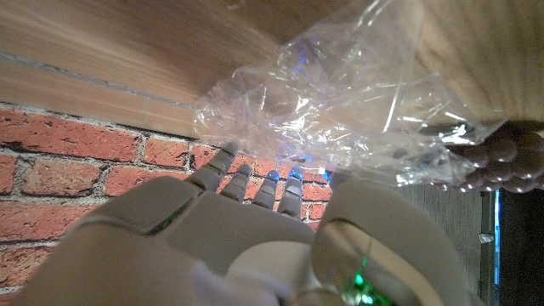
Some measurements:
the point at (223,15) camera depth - 8.2cm.
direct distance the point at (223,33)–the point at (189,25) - 1.6cm.
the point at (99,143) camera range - 36.9cm.
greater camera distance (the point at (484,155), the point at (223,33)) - The point at (484,155).
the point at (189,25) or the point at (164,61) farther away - The point at (164,61).
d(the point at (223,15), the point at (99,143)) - 43.2cm.
